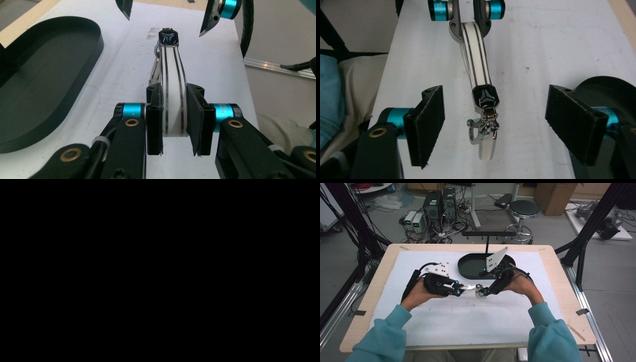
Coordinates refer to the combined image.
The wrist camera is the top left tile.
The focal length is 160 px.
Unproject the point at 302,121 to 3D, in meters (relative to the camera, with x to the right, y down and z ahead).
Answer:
(0.864, 0.189, 0.958)

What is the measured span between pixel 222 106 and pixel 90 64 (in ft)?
0.92

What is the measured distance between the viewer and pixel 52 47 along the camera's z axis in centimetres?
34.6

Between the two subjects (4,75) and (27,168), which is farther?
(4,75)

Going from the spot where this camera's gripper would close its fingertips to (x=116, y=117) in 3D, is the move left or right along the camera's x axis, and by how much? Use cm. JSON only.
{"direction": "left", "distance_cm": 2.9}

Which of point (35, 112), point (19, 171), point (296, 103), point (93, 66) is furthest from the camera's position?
point (296, 103)

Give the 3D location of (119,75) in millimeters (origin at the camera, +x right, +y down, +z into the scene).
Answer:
(-73, -26, 308)

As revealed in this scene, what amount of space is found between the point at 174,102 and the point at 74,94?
0.23m

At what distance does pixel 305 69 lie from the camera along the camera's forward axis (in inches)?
46.85

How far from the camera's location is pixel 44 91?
0.28 meters

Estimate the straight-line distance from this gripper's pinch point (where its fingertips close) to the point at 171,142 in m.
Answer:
0.14

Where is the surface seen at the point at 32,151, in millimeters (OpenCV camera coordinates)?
(-173, 85, 221)

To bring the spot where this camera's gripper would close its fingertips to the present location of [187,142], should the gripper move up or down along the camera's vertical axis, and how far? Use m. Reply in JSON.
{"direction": "down", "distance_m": 0.070}

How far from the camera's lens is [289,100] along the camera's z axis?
1035 mm

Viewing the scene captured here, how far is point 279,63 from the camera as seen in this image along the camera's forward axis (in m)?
1.24

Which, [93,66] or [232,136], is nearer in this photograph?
[232,136]

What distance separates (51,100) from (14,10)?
5.607 ft

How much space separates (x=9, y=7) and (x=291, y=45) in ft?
7.73

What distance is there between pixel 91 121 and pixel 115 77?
9.5 centimetres

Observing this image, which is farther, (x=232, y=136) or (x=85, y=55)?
(x=85, y=55)

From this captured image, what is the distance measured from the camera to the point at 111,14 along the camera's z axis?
1.417 feet

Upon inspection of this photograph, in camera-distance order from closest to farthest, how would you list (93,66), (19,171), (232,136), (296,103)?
(232,136) → (19,171) → (93,66) → (296,103)

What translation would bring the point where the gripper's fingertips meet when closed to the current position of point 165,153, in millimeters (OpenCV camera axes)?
(0, 82, 115)

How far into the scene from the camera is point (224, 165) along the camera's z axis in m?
0.07

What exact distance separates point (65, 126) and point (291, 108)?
1.24 m

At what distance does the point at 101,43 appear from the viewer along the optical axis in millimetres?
339

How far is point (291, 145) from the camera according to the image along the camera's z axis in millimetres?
367
